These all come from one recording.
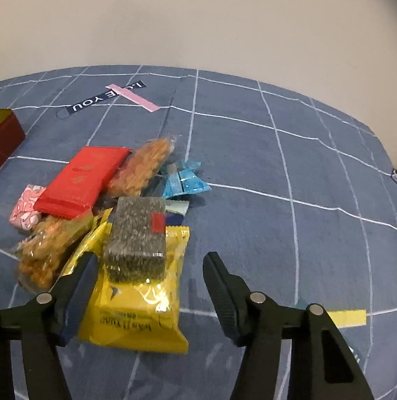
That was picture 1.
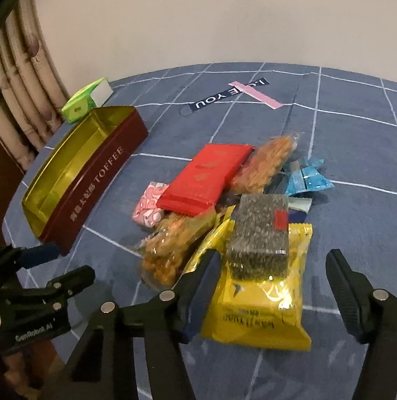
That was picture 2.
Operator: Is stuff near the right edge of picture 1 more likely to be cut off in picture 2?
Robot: yes
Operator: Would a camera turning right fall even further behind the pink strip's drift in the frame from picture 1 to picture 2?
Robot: no
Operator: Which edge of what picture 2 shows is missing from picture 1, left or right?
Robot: left
